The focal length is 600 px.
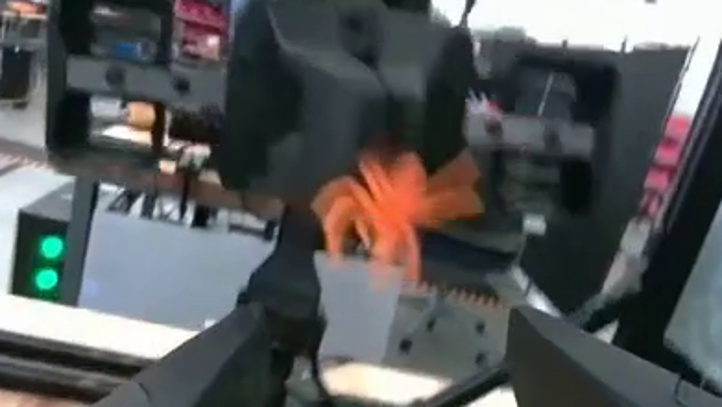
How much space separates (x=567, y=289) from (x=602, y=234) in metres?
0.395

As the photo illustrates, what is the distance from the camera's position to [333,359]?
76.5 cm

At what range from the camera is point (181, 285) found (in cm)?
150.6

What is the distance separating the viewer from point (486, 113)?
0.678 ft

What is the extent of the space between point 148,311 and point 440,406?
1.104 meters

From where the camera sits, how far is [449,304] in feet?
11.678

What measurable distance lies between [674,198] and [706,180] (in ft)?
0.101

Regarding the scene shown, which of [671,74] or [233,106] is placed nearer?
[233,106]

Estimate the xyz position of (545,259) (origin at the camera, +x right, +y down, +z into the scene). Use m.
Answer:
(1.149, 0.354, 3.764)

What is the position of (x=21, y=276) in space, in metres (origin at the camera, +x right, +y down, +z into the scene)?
(-1.175, 0.251, 2.010)

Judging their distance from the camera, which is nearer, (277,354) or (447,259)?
(277,354)

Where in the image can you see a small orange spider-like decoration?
(392,202)

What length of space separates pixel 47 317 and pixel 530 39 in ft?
2.147

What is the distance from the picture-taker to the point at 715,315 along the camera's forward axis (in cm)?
237.9

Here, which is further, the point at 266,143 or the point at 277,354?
the point at 277,354

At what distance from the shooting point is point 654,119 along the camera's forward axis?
10.938 ft

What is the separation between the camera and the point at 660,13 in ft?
14.351

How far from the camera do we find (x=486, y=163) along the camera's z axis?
0.213m
